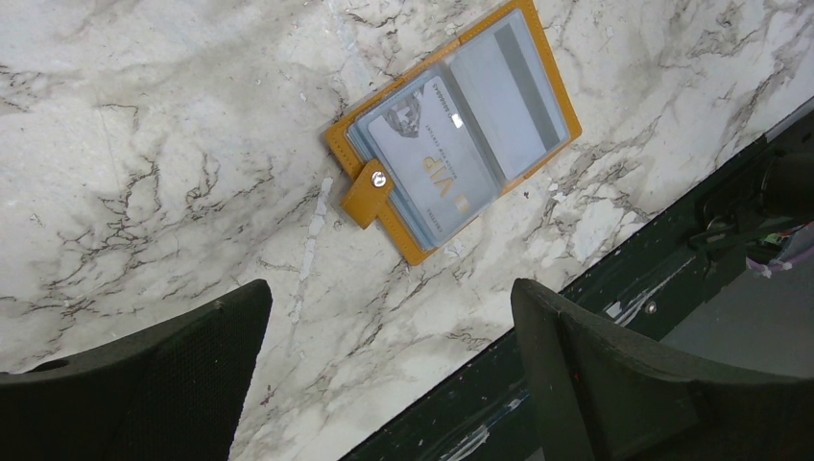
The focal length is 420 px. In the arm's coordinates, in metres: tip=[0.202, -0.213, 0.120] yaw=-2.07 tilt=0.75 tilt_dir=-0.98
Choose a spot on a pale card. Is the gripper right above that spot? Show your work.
Pale card: pixel (427, 144)
Spot straight below the gripper: (323, 229)
Offset right in the picture ≈ 0.061 m
Offset up in the picture ≈ 0.049 m
Picture right, in the arm's axes = (cos(yaw), sin(yaw)) = (cos(-2.07), sin(-2.07)) = (-0.479, -0.878)
Picture up, in the arm's axes = (-sin(yaw), cos(yaw)) = (0.878, -0.479)
Move = offset right × picture right + offset up × picture up = 0.061 × (-0.479, -0.878) + 0.049 × (0.878, -0.479) = (0.014, -0.077) m
New position = tip + move = (0.202, -0.213) + (0.014, -0.077) = (0.216, -0.290) m
Length of the move = √(0.014² + (-0.077)²) = 0.078 m
Lined up (within 0.02 m)? 0.078 ≥ 0.02, so no
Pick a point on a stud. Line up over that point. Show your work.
Stud: pixel (378, 179)
Spot straight below the gripper: (323, 229)
Offset right in the picture ≈ 0.029 m
Offset up in the picture ≈ 0.030 m
Picture right, in the arm's axes = (cos(yaw), sin(yaw)) = (cos(-2.07), sin(-2.07)) = (-0.479, -0.878)
Picture up, in the arm's axes = (-sin(yaw), cos(yaw)) = (0.878, -0.479)
Move = offset right × picture right + offset up × picture up = 0.029 × (-0.479, -0.878) + 0.030 × (0.878, -0.479) = (0.012, -0.040) m
New position = tip + move = (0.202, -0.213) + (0.012, -0.040) = (0.214, -0.253) m
Length of the move = √(0.012² + (-0.040)²) = 0.042 m
Lined up to begin with (within 0.02 m)? 0.042 ≥ 0.02, so no
